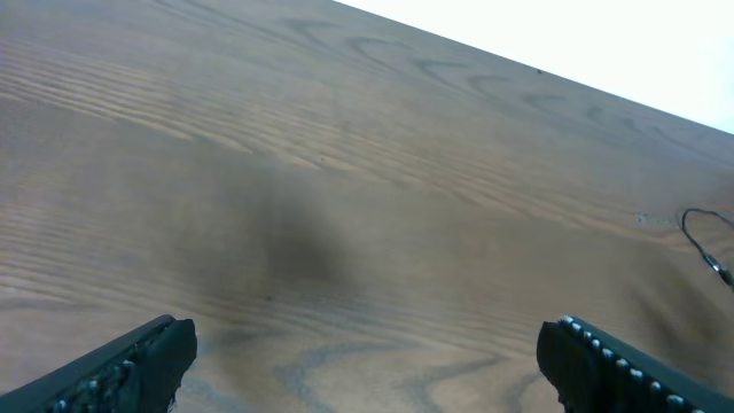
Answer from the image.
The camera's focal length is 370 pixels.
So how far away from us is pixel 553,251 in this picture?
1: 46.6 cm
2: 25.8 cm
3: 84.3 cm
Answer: 1
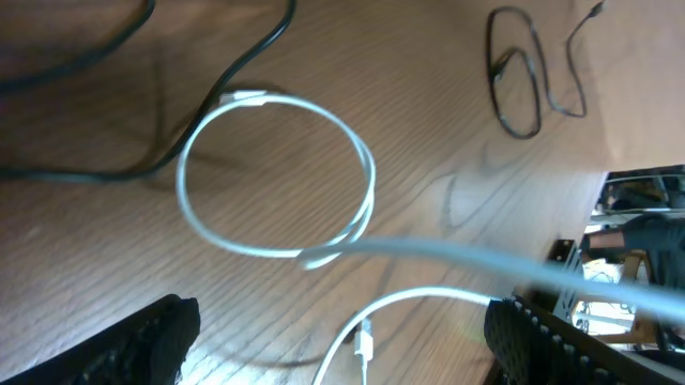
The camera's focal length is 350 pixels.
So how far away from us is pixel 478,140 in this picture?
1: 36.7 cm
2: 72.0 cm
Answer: 1
